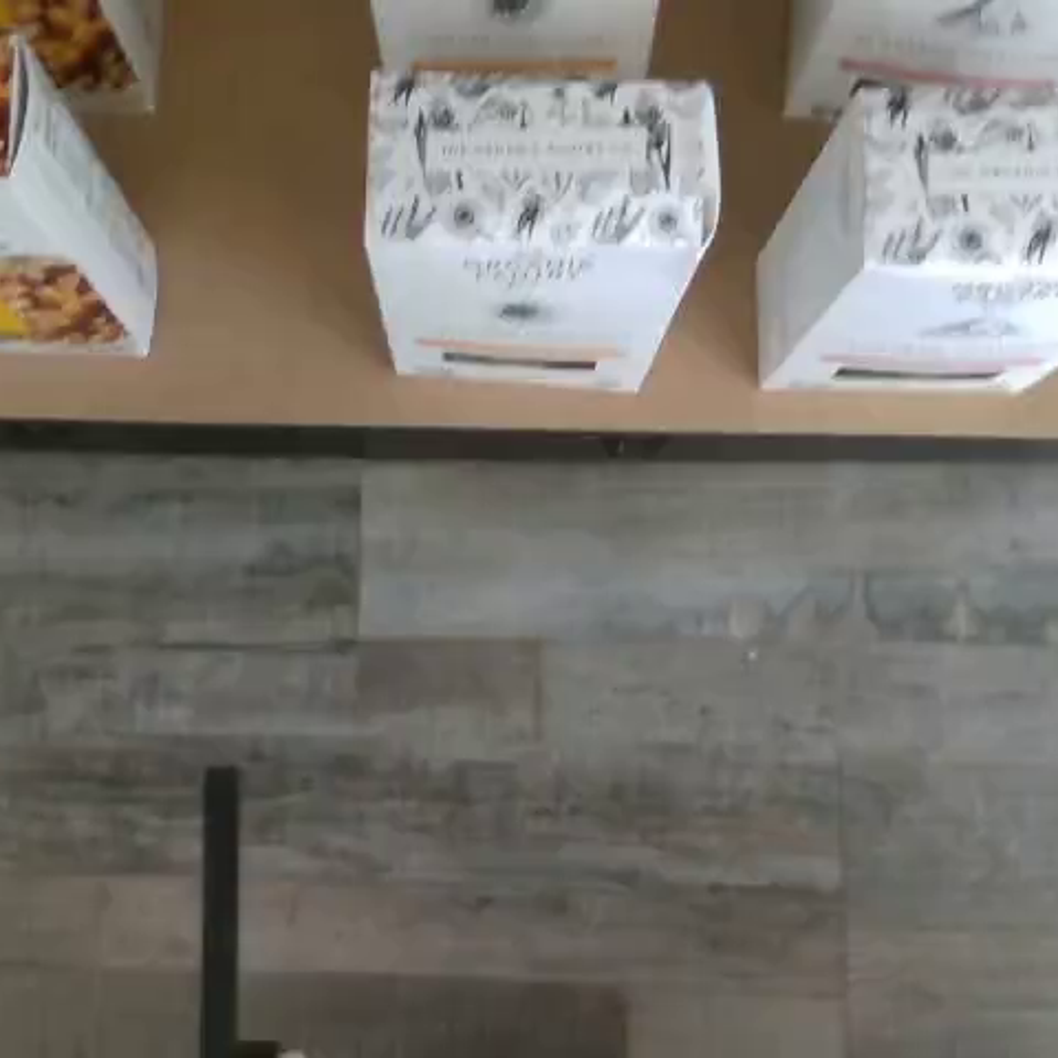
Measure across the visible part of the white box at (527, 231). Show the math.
True size ≈ 12.1 cm
Edges: (366, 224), (711, 239)
Size in the image = √((711 − 366)² + (239 − 224)²) = 345 px
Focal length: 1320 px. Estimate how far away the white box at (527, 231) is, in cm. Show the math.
Distance from the camera = focal length × true size ÷ size in the image = 1320 × 12.1 ÷ 345 = 46.3 cm
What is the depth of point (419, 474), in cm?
72.0
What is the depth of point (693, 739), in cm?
68.6
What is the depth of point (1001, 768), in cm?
67.2
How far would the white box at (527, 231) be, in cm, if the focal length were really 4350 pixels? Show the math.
Distance from the camera = focal length × true size ÷ size in the image = 4350 × 12.1 ÷ 345 = 152.6 cm
